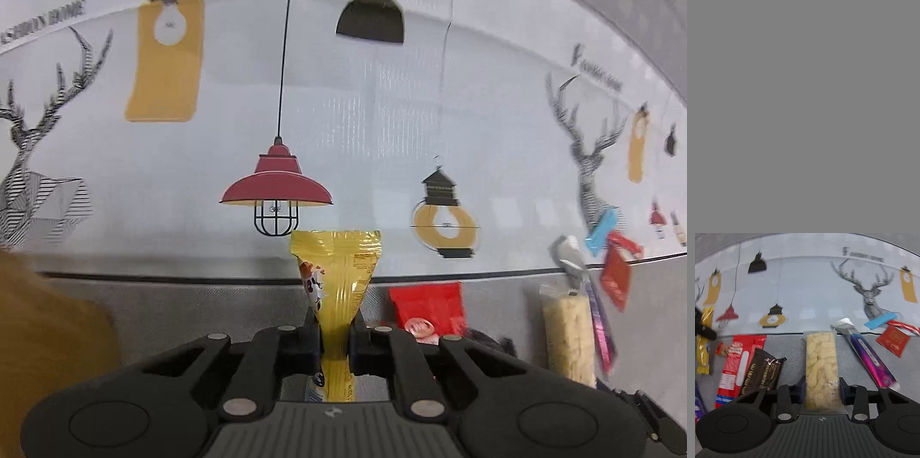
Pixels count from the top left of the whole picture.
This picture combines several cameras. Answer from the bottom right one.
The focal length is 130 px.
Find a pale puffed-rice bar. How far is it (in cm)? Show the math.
Pixel: (821, 357)
Endpoints: (805, 375), (837, 371)
Size in the image = √((837 - 805)² + (375 - 371)²) = 32 px
Real size ≈ 3.3 cm
Depth = focal length · real size / size in the image = 130 · 3.3 / 32 = 13.4 cm
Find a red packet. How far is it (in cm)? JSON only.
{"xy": [737, 361], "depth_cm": 16.5}
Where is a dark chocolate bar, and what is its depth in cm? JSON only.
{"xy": [762, 370], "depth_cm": 15.8}
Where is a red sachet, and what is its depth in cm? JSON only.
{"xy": [892, 340], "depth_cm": 22.6}
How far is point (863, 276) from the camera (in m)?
0.292
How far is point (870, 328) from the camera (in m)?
0.247
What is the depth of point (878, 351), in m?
0.209
